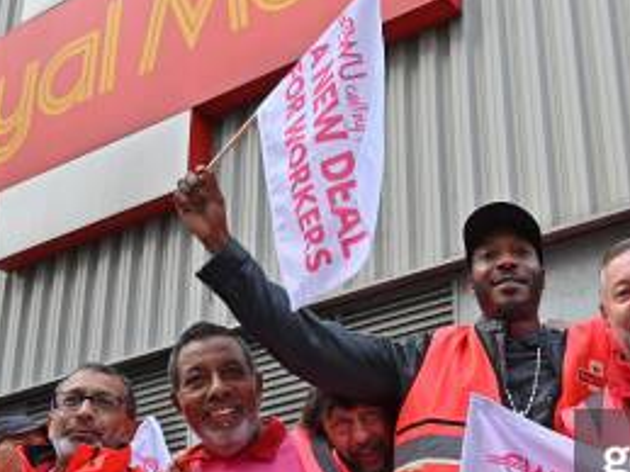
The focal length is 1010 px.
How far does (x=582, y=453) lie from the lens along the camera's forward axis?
2.30m

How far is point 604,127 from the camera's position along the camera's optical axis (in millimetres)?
5240

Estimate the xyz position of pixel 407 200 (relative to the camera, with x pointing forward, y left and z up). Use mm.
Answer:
(5975, -546, 206)

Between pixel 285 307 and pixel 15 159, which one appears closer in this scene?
pixel 285 307

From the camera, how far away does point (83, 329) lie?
7.51 meters

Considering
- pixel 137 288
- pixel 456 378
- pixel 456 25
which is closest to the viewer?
pixel 456 378

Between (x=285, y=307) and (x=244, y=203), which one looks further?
(x=244, y=203)

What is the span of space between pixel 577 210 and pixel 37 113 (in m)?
4.85

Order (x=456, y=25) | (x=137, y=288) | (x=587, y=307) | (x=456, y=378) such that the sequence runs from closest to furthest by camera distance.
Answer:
(x=456, y=378) → (x=587, y=307) → (x=456, y=25) → (x=137, y=288)

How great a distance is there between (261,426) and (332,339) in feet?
1.23

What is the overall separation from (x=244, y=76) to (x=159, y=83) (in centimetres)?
88

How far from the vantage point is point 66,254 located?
26.1 feet

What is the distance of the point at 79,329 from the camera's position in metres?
7.54

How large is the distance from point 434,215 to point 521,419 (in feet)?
11.6

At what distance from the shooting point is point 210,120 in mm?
7305

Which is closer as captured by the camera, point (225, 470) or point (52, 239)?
point (225, 470)

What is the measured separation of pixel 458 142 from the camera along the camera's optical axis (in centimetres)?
586

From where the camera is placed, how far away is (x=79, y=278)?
775 cm

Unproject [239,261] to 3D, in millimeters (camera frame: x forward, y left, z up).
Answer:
(3016, 216, -77)

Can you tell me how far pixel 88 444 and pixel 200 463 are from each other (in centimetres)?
35

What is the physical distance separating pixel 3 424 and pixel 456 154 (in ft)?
9.20

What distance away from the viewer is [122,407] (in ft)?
11.0

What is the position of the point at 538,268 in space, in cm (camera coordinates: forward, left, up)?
(297, -66, -10)
